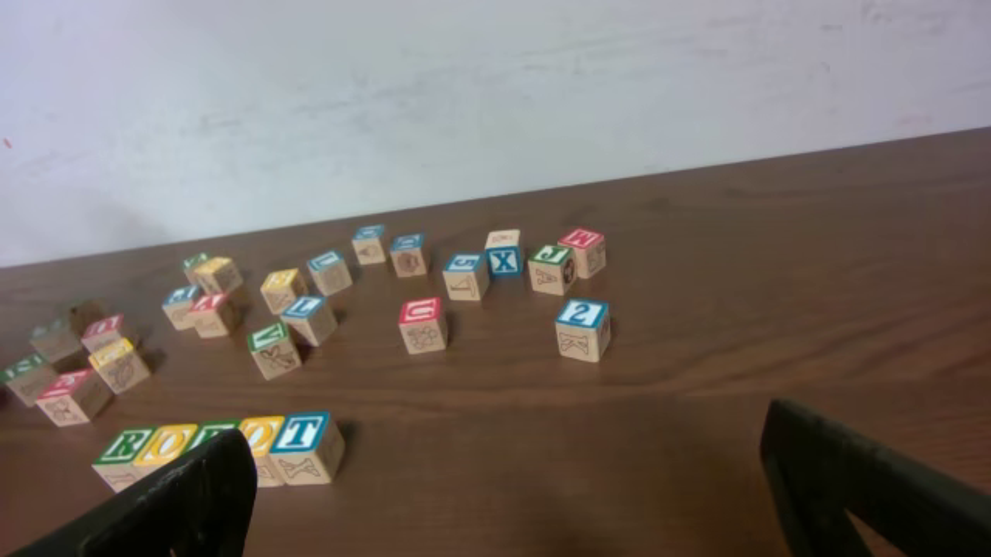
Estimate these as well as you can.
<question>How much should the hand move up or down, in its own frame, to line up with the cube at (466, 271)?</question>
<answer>Down by 101 millimetres.</answer>
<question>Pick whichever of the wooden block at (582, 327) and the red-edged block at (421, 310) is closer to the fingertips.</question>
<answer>wooden block</answer>
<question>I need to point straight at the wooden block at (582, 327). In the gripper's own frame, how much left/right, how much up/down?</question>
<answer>Right by 60 millimetres, down by 98 millimetres.</answer>
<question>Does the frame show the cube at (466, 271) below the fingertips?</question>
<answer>No.</answer>
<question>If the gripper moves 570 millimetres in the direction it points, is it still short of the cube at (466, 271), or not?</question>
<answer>No.</answer>
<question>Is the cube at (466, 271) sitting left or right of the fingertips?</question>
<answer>left</answer>
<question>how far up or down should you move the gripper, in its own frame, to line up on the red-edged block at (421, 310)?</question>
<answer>Down by 113 millimetres.</answer>
